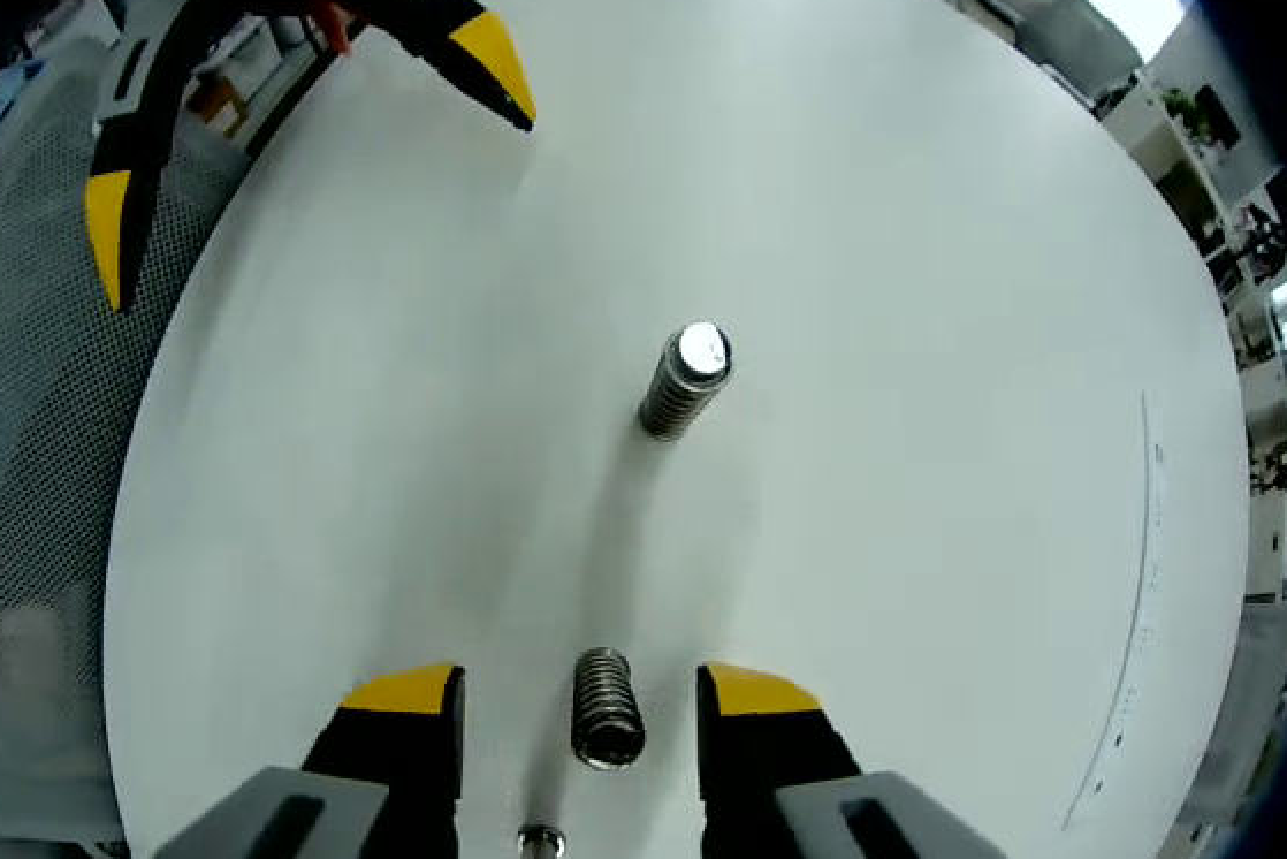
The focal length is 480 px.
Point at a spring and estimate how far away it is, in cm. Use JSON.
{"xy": [694, 367], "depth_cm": 10.0}
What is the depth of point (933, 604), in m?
0.145
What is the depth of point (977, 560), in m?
0.147
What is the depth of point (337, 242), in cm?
17.4
